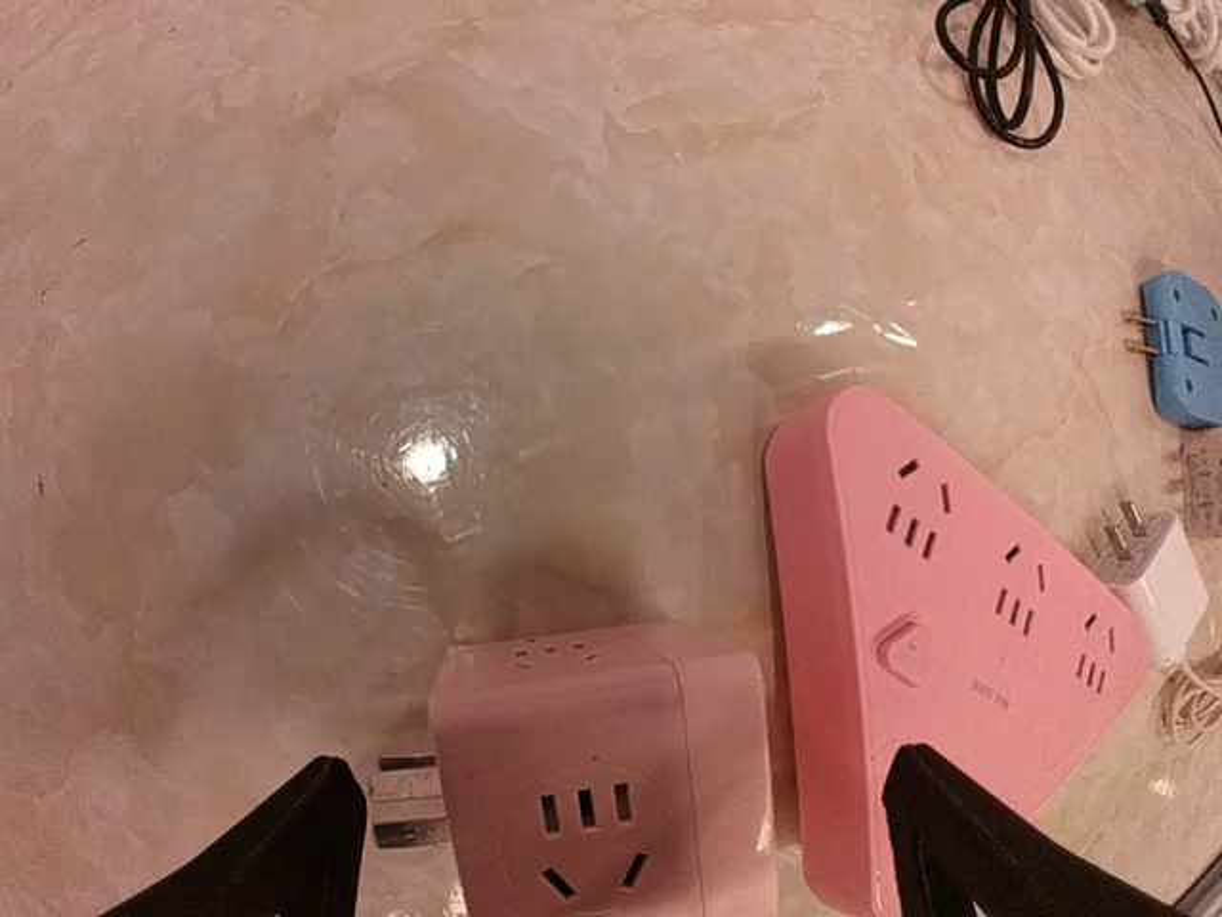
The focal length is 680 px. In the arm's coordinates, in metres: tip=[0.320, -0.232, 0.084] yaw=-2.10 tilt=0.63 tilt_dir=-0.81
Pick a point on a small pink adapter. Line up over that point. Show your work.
Small pink adapter: at (604, 753)
Where the gripper would land: (606, 770)
Error right in the image ≈ 0.000 m
Error up in the image ≈ 0.004 m
Image right, in the arm's axes = (cos(yaw), sin(yaw)) = (cos(-2.10), sin(-2.10)) = (-0.505, -0.863)
Image up, in the arm's axes = (-sin(yaw), cos(yaw)) = (0.863, -0.505)
Move = error right × image right + error up × image up = 0.000 × (-0.505, -0.863) + 0.004 × (0.863, -0.505) = (0.003, -0.002) m
New position = tip + move = (0.320, -0.232) + (0.003, -0.002) = (0.323, -0.234) m
Length of the move = √(0.003² + (-0.002)²) = 0.004 m
Lined up before moving (within 0.02 m)? 0.004 < 0.02, so yes
